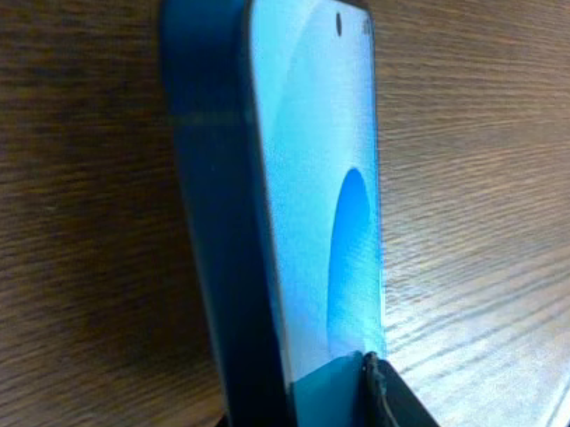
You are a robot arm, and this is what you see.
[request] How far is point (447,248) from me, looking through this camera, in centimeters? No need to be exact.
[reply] 14 cm
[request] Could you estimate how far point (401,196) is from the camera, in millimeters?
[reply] 127 mm
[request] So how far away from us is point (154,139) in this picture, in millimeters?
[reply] 88 mm
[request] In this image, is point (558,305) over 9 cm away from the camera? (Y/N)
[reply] Y
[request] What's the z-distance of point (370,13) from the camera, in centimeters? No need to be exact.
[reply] 11 cm
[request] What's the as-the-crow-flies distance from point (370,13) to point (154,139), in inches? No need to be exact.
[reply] 2 in
